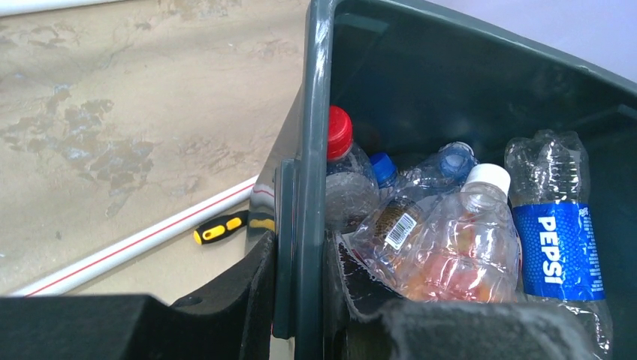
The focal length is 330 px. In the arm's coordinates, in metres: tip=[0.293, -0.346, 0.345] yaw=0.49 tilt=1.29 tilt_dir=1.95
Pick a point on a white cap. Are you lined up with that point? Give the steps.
White cap: at (487, 172)
Where the gripper would land, going straight down: (224, 295)
Error right in the image ≈ 0.155 m
Error up in the image ≈ 0.072 m
Image right, in the arm's axes = (cos(yaw), sin(yaw)) = (cos(0.49), sin(0.49)) = (0.882, 0.471)
Image up, in the arm's axes = (-sin(yaw), cos(yaw)) = (-0.471, 0.882)
Move = error right × image right + error up × image up = 0.155 × (0.882, 0.471) + 0.072 × (-0.471, 0.882) = (0.103, 0.137) m
New position = tip + move = (0.293, -0.346) + (0.103, 0.137) = (0.396, -0.209) m
Length of the move = √(0.103² + 0.137²) = 0.171 m
Lined up (within 0.02 m)? 0.171 ≥ 0.02, so no
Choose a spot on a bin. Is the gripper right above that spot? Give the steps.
Bin: at (436, 79)
Where the gripper would land, going straight down: (224, 295)
Error right in the image ≈ 0.087 m
Error up in the image ≈ 0.117 m
Image right, in the arm's axes = (cos(yaw), sin(yaw)) = (cos(0.49), sin(0.49)) = (0.882, 0.471)
Image up, in the arm's axes = (-sin(yaw), cos(yaw)) = (-0.471, 0.882)
Move = error right × image right + error up × image up = 0.087 × (0.882, 0.471) + 0.117 × (-0.471, 0.882) = (0.022, 0.144) m
New position = tip + move = (0.293, -0.346) + (0.022, 0.144) = (0.315, -0.202) m
Length of the move = √(0.022² + 0.144²) = 0.146 m
Lined up (within 0.02 m)? 0.146 ≥ 0.02, so no
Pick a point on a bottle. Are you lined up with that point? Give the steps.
Bottle: at (547, 157)
Where the gripper would land, going straight down: (224, 295)
Error right in the image ≈ 0.212 m
Error up in the image ≈ 0.091 m
Image right, in the arm's axes = (cos(yaw), sin(yaw)) = (cos(0.49), sin(0.49)) = (0.882, 0.471)
Image up, in the arm's axes = (-sin(yaw), cos(yaw)) = (-0.471, 0.882)
Move = error right × image right + error up × image up = 0.212 × (0.882, 0.471) + 0.091 × (-0.471, 0.882) = (0.144, 0.180) m
New position = tip + move = (0.293, -0.346) + (0.144, 0.180) = (0.437, -0.166) m
Length of the move = √(0.144² + 0.180²) = 0.231 m
Lined up (within 0.02 m)? 0.231 ≥ 0.02, so no
